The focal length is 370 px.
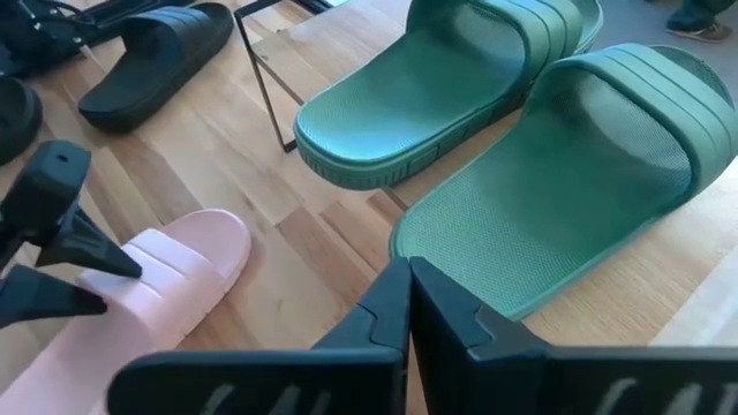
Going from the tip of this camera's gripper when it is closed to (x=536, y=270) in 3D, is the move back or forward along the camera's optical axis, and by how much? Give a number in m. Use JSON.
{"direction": "forward", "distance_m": 0.079}

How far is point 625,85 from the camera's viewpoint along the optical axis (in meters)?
0.190

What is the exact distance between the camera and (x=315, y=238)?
0.385m

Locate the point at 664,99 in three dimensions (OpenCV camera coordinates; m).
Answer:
(0.147, -0.055, 0.189)

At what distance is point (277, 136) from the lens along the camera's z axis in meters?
0.437

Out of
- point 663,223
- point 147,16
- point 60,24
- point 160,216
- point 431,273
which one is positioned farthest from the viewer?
point 60,24

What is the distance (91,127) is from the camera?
1.572ft

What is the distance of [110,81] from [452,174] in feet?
1.610

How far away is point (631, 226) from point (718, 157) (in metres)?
0.053

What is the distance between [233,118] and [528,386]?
0.503 metres

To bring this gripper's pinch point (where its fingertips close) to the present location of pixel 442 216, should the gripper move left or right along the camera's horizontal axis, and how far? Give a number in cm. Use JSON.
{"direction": "right", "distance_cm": 2.5}

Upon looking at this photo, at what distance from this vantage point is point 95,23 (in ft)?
1.863

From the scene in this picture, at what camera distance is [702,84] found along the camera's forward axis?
21.3 cm

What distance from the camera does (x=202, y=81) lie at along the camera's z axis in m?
0.520

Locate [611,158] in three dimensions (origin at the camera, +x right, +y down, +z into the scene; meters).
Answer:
(0.140, -0.029, 0.222)

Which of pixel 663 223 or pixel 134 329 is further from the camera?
pixel 134 329

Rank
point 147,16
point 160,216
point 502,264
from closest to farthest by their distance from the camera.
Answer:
point 502,264 < point 160,216 < point 147,16

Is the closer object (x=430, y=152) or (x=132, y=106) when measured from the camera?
(x=430, y=152)

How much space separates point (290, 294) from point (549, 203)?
24.6 cm

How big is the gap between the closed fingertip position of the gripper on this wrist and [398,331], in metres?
0.046

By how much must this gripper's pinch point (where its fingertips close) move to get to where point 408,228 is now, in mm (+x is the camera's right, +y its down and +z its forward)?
(6, -7, 89)

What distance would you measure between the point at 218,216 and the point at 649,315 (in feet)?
1.174

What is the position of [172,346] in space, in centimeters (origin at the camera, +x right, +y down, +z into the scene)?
(-17.3, 11.8, 31.4)

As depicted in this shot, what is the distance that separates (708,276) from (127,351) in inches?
15.77

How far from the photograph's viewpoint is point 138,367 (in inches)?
1.38

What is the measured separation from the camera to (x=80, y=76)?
0.535 m

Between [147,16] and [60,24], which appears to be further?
[60,24]
